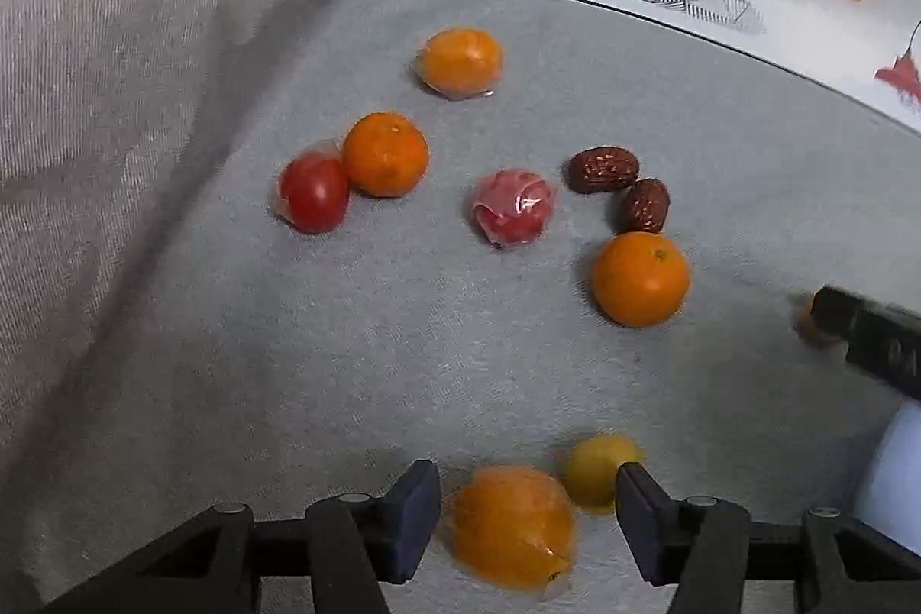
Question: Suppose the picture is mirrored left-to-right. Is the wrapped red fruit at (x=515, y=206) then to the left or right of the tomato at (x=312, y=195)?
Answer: Left

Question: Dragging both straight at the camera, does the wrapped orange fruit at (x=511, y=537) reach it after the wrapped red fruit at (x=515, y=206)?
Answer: No

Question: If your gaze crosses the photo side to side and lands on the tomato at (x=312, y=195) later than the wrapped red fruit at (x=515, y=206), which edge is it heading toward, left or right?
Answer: Left

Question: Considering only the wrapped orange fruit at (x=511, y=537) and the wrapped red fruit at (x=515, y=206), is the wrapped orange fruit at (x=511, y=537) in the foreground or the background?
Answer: The foreground

